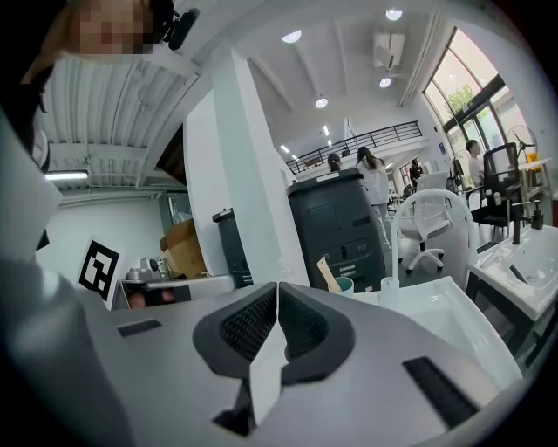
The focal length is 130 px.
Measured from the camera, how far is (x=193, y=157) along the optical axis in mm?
1201

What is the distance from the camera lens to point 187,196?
1838 mm

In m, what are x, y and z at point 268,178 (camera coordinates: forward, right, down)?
(0.584, -0.047, -0.188)

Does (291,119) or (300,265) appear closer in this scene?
(300,265)

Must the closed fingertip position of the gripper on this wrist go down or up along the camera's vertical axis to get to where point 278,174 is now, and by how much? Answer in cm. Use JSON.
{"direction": "up", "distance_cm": 30.3}

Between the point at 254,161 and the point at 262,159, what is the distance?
0.06m

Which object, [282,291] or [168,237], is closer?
[282,291]

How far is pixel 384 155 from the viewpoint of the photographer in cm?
428.3

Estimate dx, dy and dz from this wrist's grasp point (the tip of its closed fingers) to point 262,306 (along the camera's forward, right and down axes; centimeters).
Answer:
(-1.8, -0.5, 1.2)

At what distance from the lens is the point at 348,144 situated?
5038mm

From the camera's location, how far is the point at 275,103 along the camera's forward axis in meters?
4.24

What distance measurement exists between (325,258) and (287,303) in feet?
2.40

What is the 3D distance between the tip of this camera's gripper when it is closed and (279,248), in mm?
432

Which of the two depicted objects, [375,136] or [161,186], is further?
[375,136]

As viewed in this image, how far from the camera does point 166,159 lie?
1785mm

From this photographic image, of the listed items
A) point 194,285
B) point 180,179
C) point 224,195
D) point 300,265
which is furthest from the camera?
point 180,179

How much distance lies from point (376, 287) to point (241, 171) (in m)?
1.05

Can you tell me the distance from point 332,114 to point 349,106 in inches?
32.04

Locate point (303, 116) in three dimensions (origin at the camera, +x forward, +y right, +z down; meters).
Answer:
(4.868, 1.075, -4.522)

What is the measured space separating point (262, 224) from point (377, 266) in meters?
0.76

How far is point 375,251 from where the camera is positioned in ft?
2.29

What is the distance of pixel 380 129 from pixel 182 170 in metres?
6.88

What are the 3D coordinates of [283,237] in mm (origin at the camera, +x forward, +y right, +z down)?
(582, 20, 80)

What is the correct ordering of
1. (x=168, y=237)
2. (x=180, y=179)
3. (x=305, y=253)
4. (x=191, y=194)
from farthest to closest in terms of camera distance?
(x=180, y=179) > (x=191, y=194) > (x=168, y=237) > (x=305, y=253)

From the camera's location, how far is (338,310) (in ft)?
0.20

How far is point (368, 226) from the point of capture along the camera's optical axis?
2.296 feet

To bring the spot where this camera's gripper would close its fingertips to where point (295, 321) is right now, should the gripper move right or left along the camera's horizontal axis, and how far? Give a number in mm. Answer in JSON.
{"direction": "right", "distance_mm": 18}
